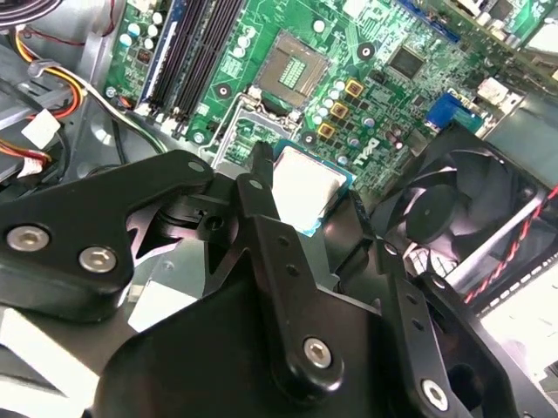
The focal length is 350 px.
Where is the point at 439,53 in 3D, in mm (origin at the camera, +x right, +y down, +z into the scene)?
(113, -108, 239)

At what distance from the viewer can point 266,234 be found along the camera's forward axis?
0.284 ft

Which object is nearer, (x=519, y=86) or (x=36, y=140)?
(x=36, y=140)

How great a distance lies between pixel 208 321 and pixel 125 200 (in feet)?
0.12

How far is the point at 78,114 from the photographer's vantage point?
274 mm

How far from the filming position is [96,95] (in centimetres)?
24.9

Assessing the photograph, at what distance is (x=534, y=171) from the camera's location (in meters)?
0.18

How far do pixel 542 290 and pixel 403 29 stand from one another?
181mm

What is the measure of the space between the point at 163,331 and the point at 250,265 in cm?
3.0

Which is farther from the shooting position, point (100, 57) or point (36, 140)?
point (100, 57)

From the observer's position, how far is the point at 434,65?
9.57 inches

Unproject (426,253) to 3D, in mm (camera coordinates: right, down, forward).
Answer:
(84, 26, 195)

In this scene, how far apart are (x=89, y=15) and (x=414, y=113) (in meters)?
0.25

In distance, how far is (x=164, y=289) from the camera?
171mm

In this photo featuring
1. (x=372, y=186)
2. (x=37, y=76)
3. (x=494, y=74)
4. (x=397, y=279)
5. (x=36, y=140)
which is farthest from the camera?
(x=372, y=186)

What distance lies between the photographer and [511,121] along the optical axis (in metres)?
0.21

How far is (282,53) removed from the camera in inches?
9.46

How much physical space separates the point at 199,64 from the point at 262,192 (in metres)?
0.17

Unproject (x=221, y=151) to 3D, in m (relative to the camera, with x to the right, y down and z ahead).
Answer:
(-0.045, -0.044, 0.272)

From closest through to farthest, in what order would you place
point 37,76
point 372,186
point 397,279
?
point 397,279 < point 37,76 < point 372,186

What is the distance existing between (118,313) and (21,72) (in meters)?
0.24

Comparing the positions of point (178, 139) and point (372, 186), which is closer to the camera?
point (178, 139)

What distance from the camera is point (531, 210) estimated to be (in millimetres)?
138
